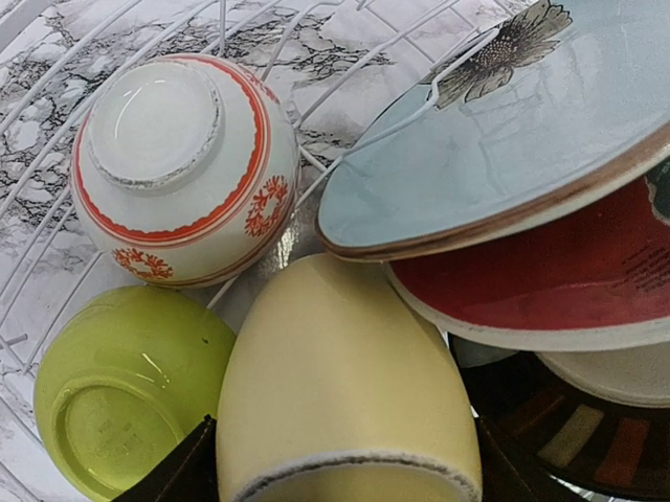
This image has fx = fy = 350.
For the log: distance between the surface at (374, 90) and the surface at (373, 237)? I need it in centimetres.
The distance of the surface at (374, 90) from the surface at (373, 237) is about 16.4 cm.
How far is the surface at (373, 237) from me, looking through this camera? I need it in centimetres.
The camera is separated from the surface at (373, 237) by 8.5 cm.
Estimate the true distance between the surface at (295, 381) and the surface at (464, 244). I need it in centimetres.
Straight-line distance, the surface at (295, 381) to the surface at (464, 244): 4.9 cm.
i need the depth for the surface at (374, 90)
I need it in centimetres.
The range from the camera to the surface at (374, 90) is 21.2 cm.
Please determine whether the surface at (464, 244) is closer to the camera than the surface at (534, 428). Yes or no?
yes
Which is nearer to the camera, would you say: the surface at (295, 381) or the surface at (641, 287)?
Of the surface at (295, 381) and the surface at (641, 287), the one in front from the camera's view is the surface at (641, 287).
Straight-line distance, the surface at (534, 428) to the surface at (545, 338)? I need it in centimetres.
From the surface at (534, 428) to the surface at (545, 338) it is 6.2 cm.
